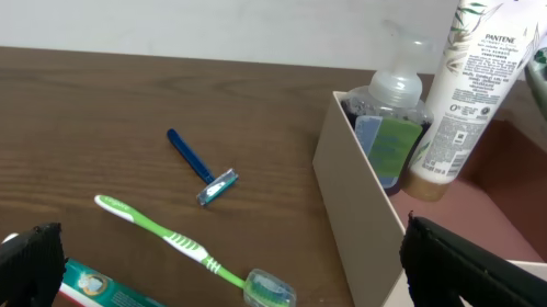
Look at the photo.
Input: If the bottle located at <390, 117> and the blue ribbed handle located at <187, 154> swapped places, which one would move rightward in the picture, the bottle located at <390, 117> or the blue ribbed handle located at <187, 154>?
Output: the blue ribbed handle
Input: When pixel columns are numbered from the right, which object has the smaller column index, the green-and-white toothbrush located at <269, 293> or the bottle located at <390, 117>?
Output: the bottle
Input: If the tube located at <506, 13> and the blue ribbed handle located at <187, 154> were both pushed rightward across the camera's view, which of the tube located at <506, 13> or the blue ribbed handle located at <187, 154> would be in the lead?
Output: the tube
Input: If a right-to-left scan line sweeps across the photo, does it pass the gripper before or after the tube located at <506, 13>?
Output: after
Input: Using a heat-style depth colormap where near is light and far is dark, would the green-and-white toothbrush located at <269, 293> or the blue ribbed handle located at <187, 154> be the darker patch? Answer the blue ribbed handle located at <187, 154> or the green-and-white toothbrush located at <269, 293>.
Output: the blue ribbed handle
